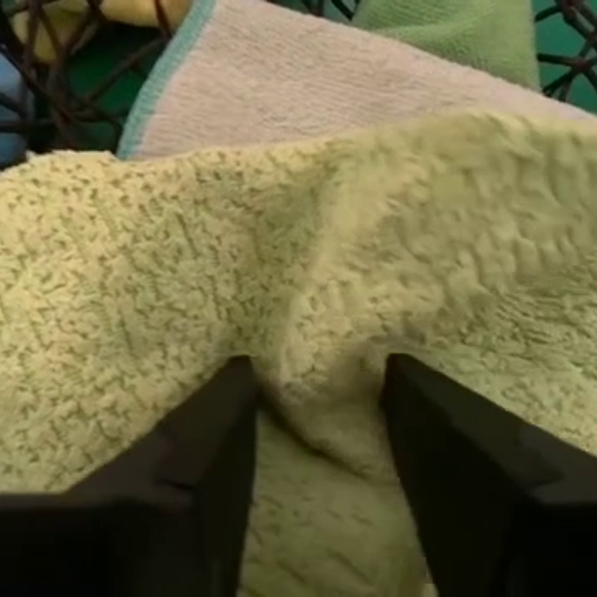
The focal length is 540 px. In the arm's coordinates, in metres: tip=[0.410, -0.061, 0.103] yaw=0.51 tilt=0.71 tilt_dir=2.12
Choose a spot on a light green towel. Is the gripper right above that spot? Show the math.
Light green towel: pixel (300, 315)
Spot straight below the gripper: (318, 389)
Error right in the picture ~ -0.003 m
Error up in the picture ~ 0.011 m
Picture right, in the arm's axes = (cos(yaw), sin(yaw)) = (cos(0.51), sin(0.51)) = (0.873, 0.488)
Picture up, in the arm's axes = (-sin(yaw), cos(yaw)) = (-0.488, 0.873)
Move = error right * picture right + error up * picture up = -0.003 * (0.873, 0.488) + 0.011 * (-0.488, 0.873) = (-0.008, 0.008) m
New position = tip + move = (0.410, -0.061) + (-0.008, 0.008) = (0.402, -0.053) m
Length of the move = sqrt((-0.008)**2 + 0.008**2) = 0.011 m
Lined up (within 0.02 m)? 0.011 < 0.02, so yes
